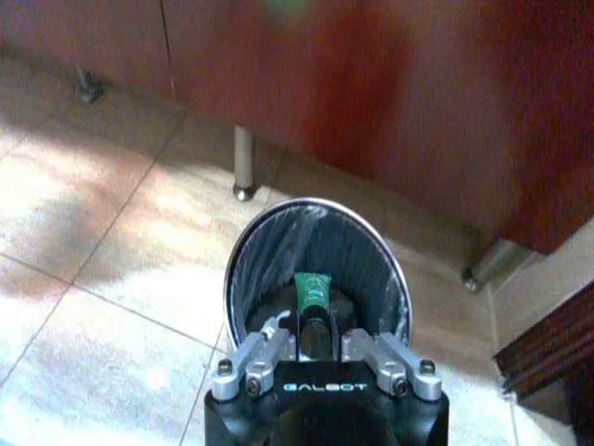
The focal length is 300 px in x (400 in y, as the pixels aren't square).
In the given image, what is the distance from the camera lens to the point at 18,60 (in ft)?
2.896

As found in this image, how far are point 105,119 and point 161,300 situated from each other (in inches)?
18.32

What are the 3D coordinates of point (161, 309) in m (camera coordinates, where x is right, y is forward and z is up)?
(-0.277, 0.608, -0.122)

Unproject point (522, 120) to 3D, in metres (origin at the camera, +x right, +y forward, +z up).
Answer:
(0.339, 0.455, 0.124)

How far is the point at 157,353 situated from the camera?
569 millimetres

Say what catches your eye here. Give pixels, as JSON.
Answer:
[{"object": "trash bin", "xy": [251, 258]}, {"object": "green-capped tube", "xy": [314, 289]}]

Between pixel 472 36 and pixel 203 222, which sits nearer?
pixel 472 36

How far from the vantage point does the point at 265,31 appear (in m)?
0.483

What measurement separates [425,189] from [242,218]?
42.0 cm

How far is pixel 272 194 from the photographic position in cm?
79.9

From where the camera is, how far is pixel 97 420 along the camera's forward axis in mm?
505

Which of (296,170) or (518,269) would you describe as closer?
(518,269)

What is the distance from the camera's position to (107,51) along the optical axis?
23.10 inches

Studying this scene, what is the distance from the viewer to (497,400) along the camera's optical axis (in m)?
0.626

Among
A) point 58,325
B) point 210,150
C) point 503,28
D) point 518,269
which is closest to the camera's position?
point 503,28

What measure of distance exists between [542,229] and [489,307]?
0.239m

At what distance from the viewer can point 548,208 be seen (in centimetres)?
52.6

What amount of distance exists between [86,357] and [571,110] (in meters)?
0.840
